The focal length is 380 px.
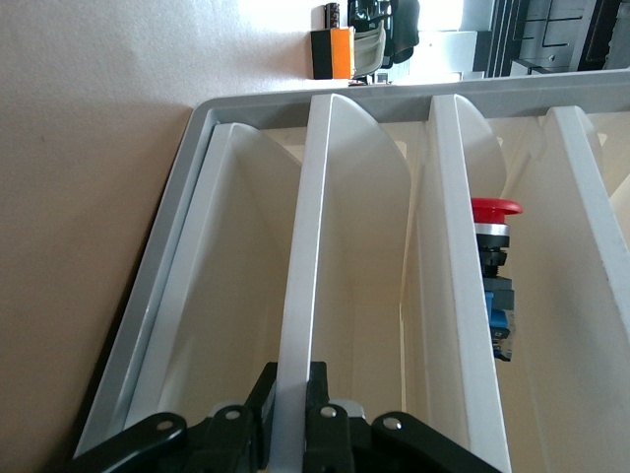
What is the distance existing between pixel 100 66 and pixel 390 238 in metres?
0.23

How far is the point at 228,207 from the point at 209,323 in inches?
2.76

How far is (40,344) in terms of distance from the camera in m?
0.13

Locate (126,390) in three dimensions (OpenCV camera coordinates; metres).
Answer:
(-0.080, 0.062, 0.157)

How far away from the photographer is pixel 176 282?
18.6 cm

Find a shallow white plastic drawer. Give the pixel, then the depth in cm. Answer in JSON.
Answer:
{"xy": [296, 325], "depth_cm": 15.0}

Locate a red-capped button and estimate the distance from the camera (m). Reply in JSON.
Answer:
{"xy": [493, 257], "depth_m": 0.188}

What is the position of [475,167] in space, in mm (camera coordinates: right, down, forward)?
(104, -49, 250)

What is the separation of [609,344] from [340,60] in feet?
1.93

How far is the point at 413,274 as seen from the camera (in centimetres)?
28.3

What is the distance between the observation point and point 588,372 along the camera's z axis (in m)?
0.17

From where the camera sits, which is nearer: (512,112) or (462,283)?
(462,283)

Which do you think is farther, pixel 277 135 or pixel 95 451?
pixel 277 135

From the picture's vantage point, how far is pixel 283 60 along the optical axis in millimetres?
459

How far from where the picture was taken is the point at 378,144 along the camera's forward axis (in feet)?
0.78

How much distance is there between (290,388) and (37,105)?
0.13 meters

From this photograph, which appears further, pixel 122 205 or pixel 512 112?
pixel 512 112

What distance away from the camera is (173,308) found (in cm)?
17.9

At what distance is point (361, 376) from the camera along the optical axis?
40.9cm
